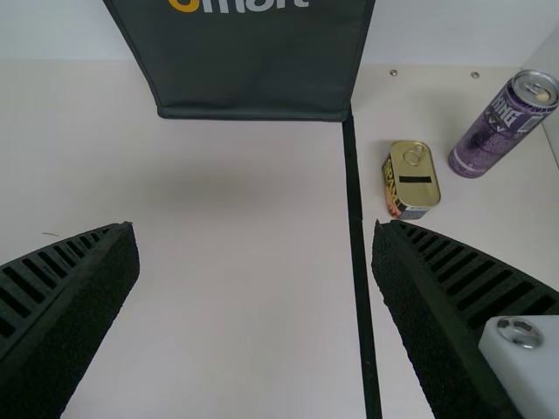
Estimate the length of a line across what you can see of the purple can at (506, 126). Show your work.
True size ≈ 5.7 cm
Edge pixels: (487, 107), (520, 141)
Size in pixels = sqrt((520 - 487)^2 + (141 - 107)^2) = 47 px
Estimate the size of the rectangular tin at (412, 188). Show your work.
True size ≈ 10.8 cm
Edge pixels: (406, 140), (416, 218)
Size in pixels = sqrt((416 - 406)^2 + (218 - 140)^2) = 79 px
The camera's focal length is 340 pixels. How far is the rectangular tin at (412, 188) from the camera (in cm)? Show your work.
Distance from the camera = focal length * true size / size in pixels = 340 * 10.8 / 79 = 46.5 cm
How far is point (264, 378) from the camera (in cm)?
38.7
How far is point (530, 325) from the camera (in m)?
0.06
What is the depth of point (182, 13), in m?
0.38
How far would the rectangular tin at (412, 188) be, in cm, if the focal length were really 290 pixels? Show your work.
Distance from the camera = focal length * true size / size in pixels = 290 * 10.8 / 79 = 39.6 cm
